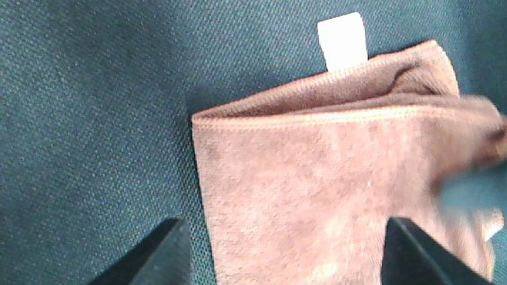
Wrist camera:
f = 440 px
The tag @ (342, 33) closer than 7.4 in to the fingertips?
Yes.
